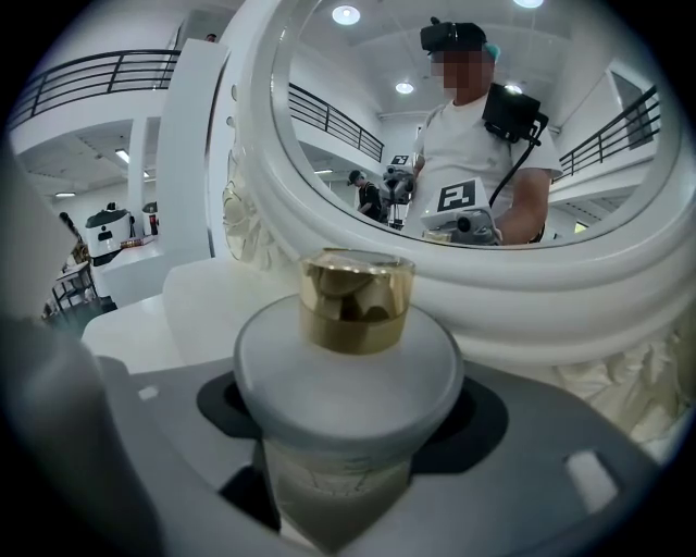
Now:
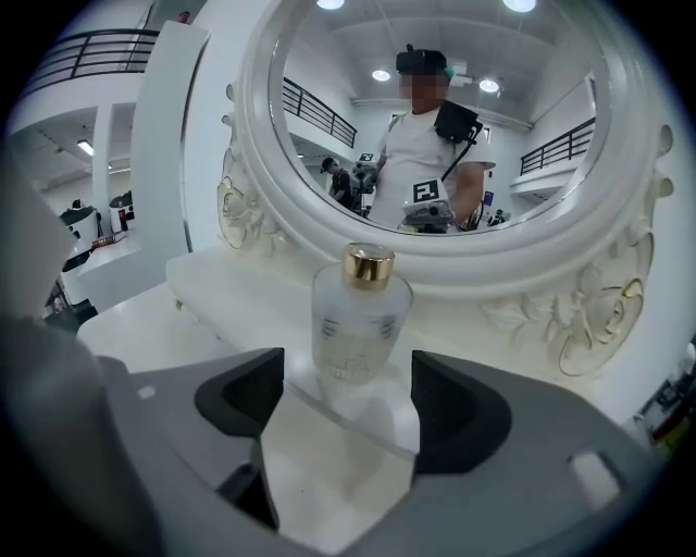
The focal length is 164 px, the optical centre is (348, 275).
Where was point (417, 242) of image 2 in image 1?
[458, 253]
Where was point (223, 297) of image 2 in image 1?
[207, 314]
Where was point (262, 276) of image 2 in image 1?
[254, 293]
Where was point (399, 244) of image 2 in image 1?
[428, 257]
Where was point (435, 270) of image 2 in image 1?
[492, 306]
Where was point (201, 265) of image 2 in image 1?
[202, 275]
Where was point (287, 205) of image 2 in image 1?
[275, 205]
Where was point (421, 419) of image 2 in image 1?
on the gripper
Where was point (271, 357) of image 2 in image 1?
on the gripper
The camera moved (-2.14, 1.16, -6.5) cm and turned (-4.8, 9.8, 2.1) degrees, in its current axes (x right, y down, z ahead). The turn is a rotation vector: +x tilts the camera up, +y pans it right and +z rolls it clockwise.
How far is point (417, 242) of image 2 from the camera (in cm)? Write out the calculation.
Match in image 1: (458, 253)
Lens distortion: too large to triangulate
Estimated depth ≈ 15.6 cm
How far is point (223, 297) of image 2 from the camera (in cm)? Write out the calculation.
Match in image 1: (207, 314)
Lens distortion: too large to triangulate
Estimated depth ≈ 20.2 cm
